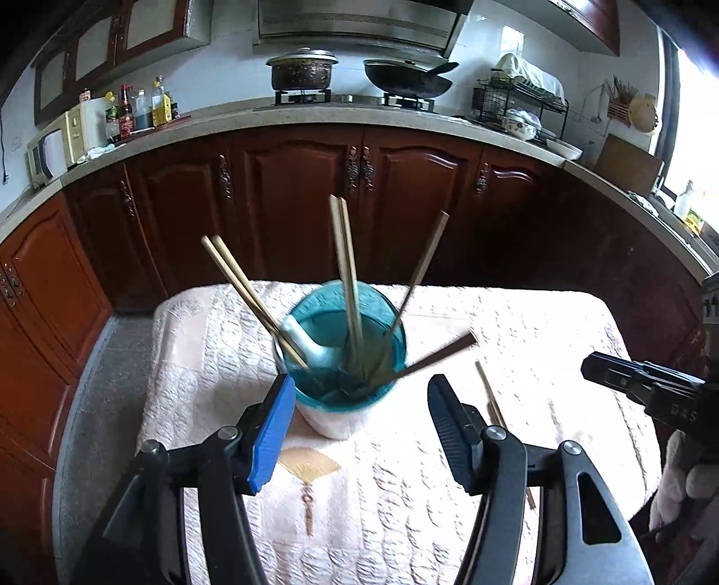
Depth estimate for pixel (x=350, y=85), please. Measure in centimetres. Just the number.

95.9

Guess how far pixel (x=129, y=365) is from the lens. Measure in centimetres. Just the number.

85.4

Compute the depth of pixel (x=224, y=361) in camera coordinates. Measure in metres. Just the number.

0.333

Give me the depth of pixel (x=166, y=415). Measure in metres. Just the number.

0.274

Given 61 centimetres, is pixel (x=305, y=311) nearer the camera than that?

Yes

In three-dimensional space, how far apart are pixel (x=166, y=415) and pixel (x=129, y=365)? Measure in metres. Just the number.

0.938

